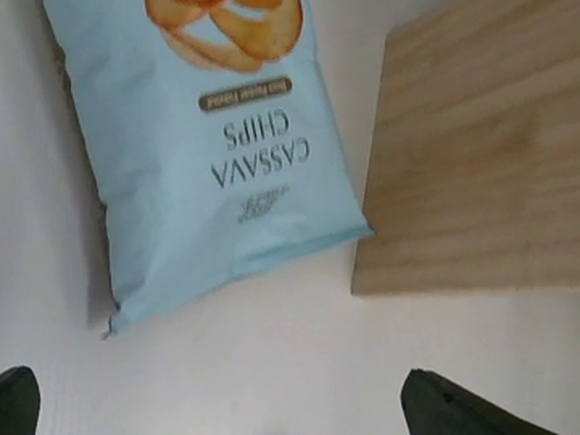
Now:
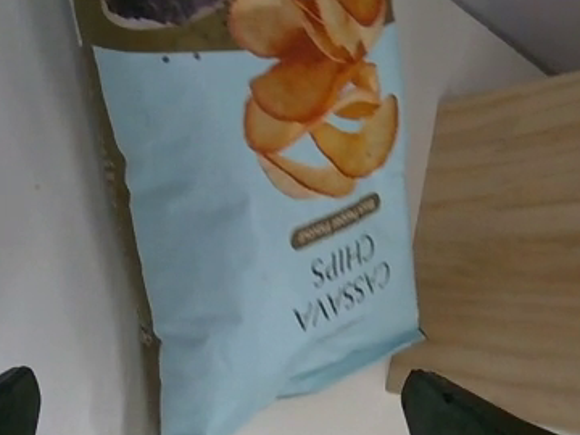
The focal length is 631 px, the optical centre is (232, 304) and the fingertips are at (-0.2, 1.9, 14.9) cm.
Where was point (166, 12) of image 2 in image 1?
out of view
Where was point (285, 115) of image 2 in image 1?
out of view
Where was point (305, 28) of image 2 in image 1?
out of view
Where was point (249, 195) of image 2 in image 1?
[155, 62]
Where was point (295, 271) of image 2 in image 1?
[206, 131]
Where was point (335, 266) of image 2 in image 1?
[248, 133]
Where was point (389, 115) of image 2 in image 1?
[292, 11]
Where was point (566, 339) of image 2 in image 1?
[489, 209]
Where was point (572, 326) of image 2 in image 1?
[494, 196]
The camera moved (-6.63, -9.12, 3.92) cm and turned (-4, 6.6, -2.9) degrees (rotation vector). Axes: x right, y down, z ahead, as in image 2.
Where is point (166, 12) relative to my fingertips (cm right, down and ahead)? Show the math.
In image 1: out of view, so can't triangulate
Depth ≈ 20.6 cm
Right of the camera = (x − centre x) × depth ÷ focal length = (166 − 232) × 20.6 ÷ 631 = -2.2 cm
Down from the camera = (y − centre y) × depth ÷ focal length = (12 − 304) × 20.6 ÷ 631 = -9.5 cm
Offset = (right, down, depth) − fingertips = (-2.2, -9.5, 20.6) − (-0.2, 1.9, 14.9) = (-2.0, -11.4, 5.7) cm
Would closing now pinch that exact spot? no
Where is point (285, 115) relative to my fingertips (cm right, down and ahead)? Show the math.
In image 1: out of view, so can't triangulate
Depth ≈ 23.2 cm
Right of the camera = (x − centre x) × depth ÷ focal length = (285 − 232) × 23.2 ÷ 631 = 1.9 cm
Down from the camera = (y − centre y) × depth ÷ focal length = (115 − 304) × 23.2 ÷ 631 = -6.9 cm
Offset = (right, down, depth) − fingertips = (1.9, -6.9, 23.2) − (-0.2, 1.9, 14.9) = (2.1, -8.8, 8.3) cm
Would closing now pinch that exact spot? no
